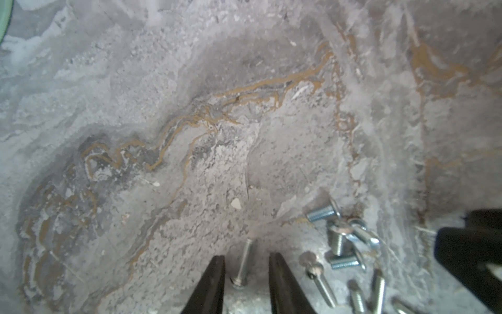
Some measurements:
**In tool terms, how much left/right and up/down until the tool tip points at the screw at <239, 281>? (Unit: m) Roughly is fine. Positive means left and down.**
[0.00, 0.01]

